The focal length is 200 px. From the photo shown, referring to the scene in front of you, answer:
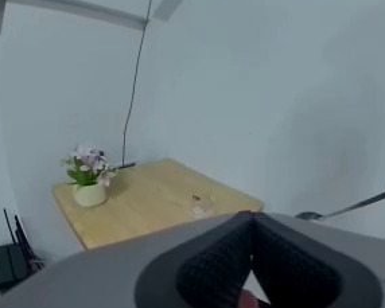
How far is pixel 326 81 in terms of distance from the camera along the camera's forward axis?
1.830ft

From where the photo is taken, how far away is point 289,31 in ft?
1.95

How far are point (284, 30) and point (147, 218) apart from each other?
0.84m

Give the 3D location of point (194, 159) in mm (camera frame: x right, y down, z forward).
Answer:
(10, 29, 1086)

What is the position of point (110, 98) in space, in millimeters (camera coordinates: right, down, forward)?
(-418, -263, 1013)

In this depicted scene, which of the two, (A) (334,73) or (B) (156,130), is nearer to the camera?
(A) (334,73)

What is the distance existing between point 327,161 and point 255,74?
0.45 meters

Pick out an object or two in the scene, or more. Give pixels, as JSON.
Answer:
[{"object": "spoon", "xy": [362, 203]}]

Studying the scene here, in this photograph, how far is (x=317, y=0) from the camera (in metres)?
0.49

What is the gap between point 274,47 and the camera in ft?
2.15

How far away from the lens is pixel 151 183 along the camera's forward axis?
0.93 metres

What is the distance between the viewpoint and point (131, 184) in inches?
35.11

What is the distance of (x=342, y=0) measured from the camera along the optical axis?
0.43 m

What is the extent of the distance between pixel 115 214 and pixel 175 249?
69.2cm

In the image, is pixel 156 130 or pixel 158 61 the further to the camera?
pixel 156 130

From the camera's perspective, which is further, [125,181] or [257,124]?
[125,181]

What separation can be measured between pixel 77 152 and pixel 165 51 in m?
0.72

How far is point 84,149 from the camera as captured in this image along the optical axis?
2.264 ft
